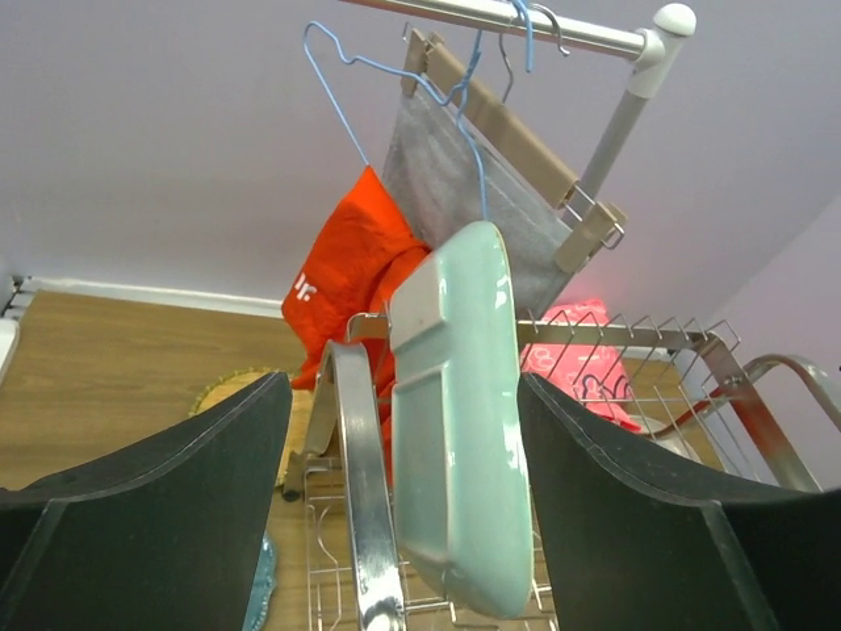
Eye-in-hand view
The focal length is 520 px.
Q: Which side would I find the grey cloth at pixel (x=430, y=178) on relative to my fingers, left or right?
1: right
2: left
A: 1
Q: how much further forward from the jaw tips to the grey cloth at pixel (x=430, y=178)
1: 62.1 cm
2: 18.6 cm
3: 34.0 cm
A: 3
